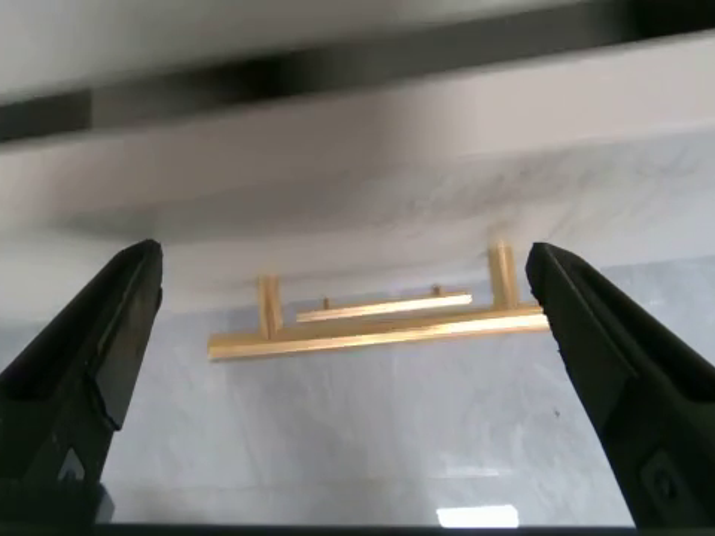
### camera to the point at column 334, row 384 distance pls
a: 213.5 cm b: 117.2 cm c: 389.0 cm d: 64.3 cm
d

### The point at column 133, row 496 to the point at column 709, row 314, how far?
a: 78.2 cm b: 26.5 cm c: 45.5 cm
a

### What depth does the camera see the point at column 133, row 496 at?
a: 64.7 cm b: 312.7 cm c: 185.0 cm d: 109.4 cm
a

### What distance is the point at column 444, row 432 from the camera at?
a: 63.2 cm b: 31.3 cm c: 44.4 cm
a

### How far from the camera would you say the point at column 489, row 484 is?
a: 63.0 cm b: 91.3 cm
a

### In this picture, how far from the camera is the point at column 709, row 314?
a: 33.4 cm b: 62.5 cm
b

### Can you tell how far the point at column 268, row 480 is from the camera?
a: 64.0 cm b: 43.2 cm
a

